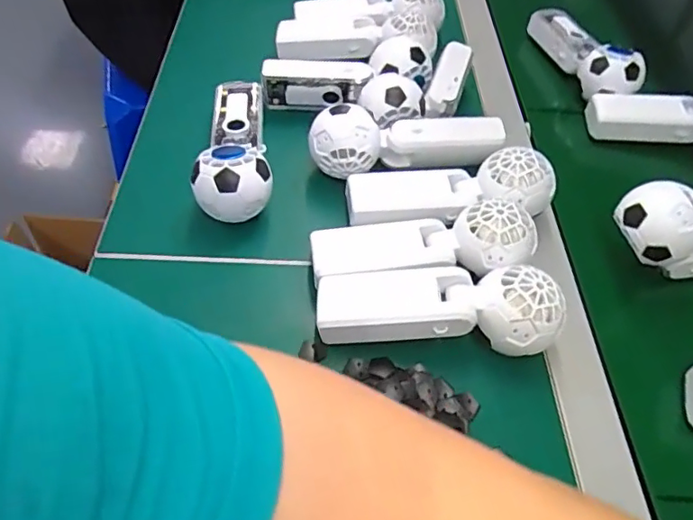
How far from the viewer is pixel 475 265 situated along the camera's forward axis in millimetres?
407

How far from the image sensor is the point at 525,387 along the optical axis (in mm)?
378

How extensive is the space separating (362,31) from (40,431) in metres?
0.562

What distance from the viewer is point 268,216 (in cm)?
49.3

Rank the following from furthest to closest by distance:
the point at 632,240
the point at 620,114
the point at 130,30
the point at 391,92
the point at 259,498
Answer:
1. the point at 130,30
2. the point at 620,114
3. the point at 391,92
4. the point at 632,240
5. the point at 259,498

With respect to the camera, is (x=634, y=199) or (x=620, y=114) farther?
(x=620, y=114)

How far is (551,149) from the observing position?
2.034 feet

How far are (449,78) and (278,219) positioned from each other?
21.8 centimetres

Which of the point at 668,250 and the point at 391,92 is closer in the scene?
the point at 668,250

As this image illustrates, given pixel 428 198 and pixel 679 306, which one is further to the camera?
pixel 679 306

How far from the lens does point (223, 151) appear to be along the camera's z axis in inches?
16.87

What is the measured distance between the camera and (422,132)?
46.9 centimetres

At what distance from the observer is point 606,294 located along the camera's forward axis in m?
0.497

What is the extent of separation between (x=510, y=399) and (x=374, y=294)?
12.0cm

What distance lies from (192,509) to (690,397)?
37.1 centimetres

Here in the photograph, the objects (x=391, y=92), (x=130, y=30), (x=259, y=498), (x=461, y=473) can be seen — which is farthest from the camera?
(x=130, y=30)

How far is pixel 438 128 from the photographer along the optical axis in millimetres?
476

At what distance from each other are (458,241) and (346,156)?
0.395 feet

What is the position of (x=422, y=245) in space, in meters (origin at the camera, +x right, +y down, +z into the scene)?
(0.057, -0.011, 0.408)

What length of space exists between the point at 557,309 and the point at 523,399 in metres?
0.068

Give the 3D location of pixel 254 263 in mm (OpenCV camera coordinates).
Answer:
(-75, 3, 435)

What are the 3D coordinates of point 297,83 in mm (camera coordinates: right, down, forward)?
(-47, -172, 522)

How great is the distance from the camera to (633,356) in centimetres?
48.5
